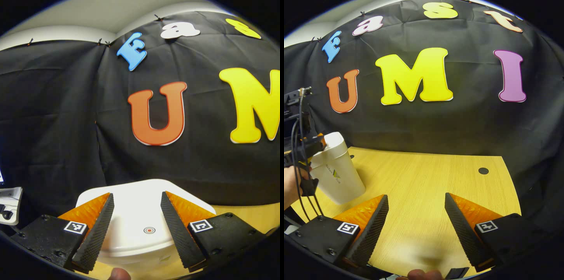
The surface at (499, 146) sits twenty-three inches from the camera.
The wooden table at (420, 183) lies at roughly twenty-one inches from the camera.
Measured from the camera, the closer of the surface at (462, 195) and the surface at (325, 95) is the surface at (462, 195).
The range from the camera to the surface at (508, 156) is twenty-four inches.
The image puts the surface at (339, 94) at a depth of twenty-four inches.
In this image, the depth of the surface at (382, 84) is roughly twenty-two inches.
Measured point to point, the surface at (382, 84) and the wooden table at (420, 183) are twenty-three inches apart.
